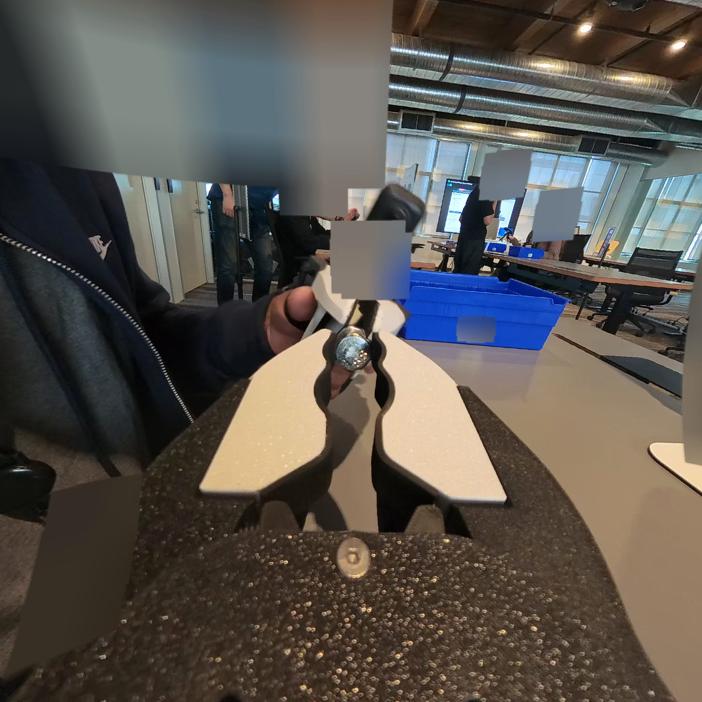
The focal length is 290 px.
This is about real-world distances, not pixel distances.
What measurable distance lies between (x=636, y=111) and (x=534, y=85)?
7.187ft

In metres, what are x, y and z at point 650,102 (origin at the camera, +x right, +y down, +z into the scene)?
(4.184, -3.465, 4.108)

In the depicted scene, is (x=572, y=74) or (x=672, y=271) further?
(x=572, y=74)

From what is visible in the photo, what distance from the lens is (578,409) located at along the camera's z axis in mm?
381

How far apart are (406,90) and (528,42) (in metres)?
1.670

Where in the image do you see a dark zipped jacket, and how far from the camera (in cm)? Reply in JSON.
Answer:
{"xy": [76, 304], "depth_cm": 21.6}

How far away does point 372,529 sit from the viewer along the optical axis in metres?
0.206

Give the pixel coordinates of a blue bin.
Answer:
[482,311]

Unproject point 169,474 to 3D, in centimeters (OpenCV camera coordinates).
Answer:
(-4.1, 2.8, 6.6)

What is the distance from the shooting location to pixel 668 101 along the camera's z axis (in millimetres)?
4056

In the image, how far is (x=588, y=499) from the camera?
24.7cm

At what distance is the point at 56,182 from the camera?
0.725ft

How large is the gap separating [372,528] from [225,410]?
0.172m

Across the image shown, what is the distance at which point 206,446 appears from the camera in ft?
0.238

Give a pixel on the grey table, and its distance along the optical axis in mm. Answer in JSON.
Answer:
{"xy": [532, 417], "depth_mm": 353}

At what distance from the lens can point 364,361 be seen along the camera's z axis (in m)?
0.131

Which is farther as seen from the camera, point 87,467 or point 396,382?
point 87,467

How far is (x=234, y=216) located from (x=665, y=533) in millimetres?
2170

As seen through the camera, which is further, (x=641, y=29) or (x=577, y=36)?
(x=577, y=36)

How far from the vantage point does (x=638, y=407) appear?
1.313 feet
